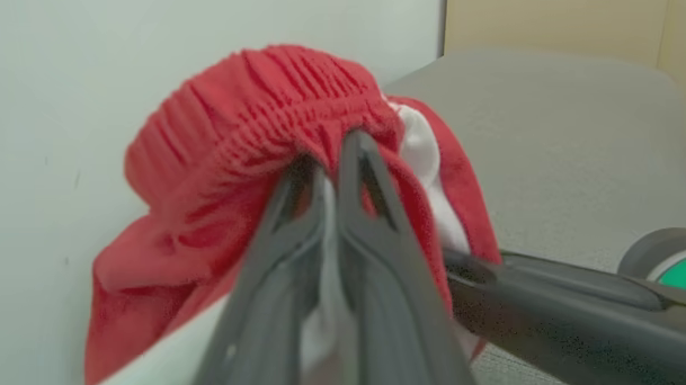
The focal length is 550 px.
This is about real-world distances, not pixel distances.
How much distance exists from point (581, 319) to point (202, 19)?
27.82 inches

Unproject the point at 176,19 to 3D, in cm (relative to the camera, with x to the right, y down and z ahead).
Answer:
(-21.9, -22.7, 70.1)

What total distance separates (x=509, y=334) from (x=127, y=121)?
0.61 meters

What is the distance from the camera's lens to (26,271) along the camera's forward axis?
0.58m

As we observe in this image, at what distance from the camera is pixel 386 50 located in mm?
1333

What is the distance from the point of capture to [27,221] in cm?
57.1

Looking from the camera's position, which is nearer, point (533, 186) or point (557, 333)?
point (557, 333)

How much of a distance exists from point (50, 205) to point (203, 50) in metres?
0.30

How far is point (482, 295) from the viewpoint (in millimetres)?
152

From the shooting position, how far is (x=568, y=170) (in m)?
0.69

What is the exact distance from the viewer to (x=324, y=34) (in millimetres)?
1055

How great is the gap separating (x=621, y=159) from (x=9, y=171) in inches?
28.28

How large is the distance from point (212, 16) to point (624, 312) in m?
0.73

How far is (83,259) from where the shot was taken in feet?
2.13

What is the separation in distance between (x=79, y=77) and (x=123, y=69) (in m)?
0.06

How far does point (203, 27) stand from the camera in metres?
0.75

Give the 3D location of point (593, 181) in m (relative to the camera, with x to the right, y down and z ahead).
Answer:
(0.299, -0.013, 0.668)

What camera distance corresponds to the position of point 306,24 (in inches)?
39.02

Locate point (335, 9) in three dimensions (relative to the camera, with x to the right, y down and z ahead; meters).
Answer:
(-0.015, -0.365, 1.072)
